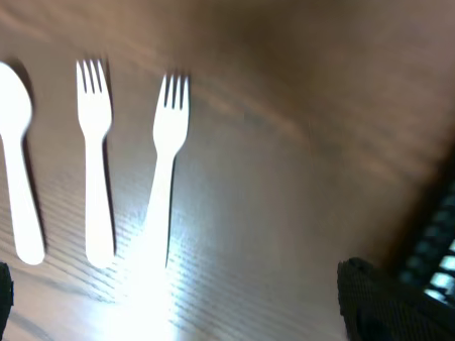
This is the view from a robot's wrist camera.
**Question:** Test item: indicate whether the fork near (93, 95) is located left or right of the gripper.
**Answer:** left

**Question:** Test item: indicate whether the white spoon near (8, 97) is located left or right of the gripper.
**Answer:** left

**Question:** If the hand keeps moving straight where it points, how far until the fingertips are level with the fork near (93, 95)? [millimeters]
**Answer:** 177

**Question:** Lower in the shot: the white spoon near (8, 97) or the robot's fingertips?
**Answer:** the robot's fingertips

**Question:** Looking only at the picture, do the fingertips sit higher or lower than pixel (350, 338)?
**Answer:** higher

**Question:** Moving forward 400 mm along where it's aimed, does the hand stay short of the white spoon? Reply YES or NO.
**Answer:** NO

